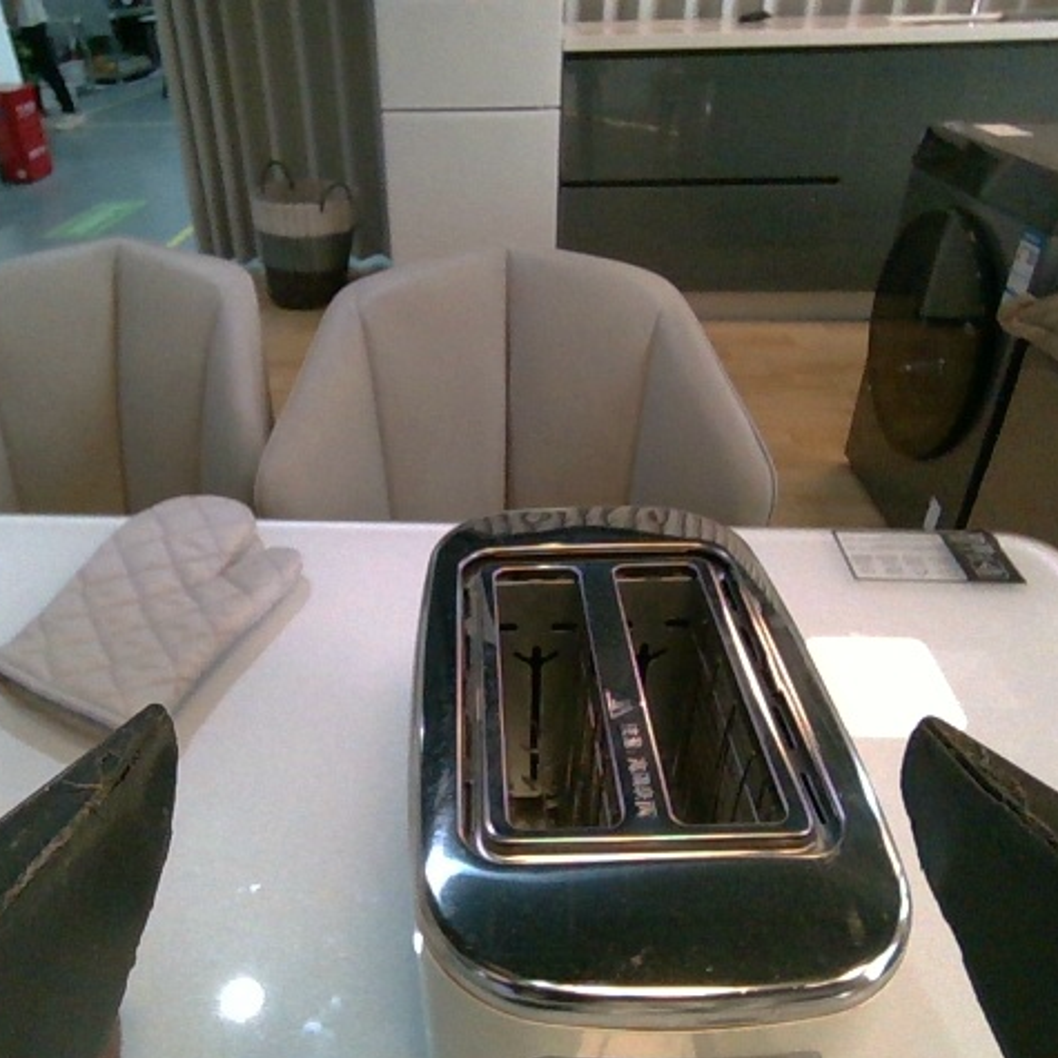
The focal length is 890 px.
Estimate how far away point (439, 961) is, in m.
0.258
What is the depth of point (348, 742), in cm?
56.9
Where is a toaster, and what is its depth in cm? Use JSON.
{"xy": [644, 905], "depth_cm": 25.7}
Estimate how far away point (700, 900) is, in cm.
25.8
